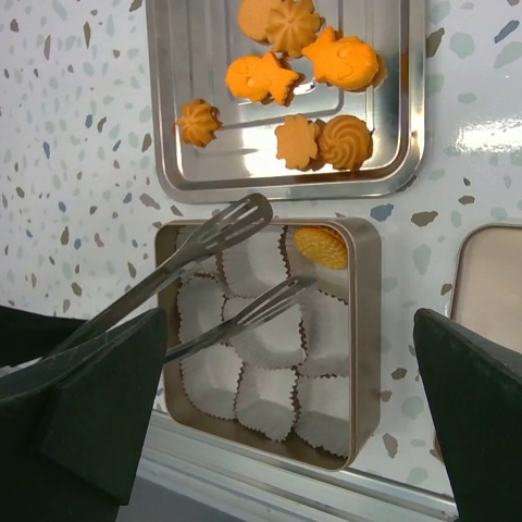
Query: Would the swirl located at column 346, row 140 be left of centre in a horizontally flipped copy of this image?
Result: yes
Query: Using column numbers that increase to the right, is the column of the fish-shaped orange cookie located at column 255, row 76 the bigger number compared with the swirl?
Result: no
